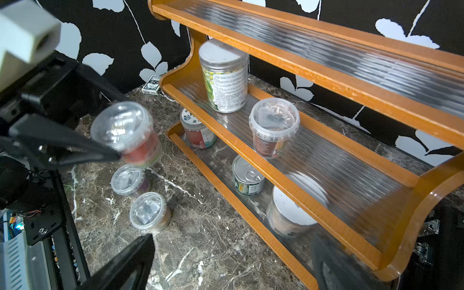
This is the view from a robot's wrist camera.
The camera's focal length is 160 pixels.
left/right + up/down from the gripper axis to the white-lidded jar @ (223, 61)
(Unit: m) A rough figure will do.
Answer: 0.01 metres to the left and 0.09 metres up
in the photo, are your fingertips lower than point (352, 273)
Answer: no
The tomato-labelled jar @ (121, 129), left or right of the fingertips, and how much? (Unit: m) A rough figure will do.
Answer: 0.14 metres to the left
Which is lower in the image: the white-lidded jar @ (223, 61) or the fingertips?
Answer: the fingertips
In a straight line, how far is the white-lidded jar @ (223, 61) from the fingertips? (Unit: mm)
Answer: ~236 millimetres
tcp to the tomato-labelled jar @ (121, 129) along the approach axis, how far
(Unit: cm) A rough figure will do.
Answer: ~13 centimetres
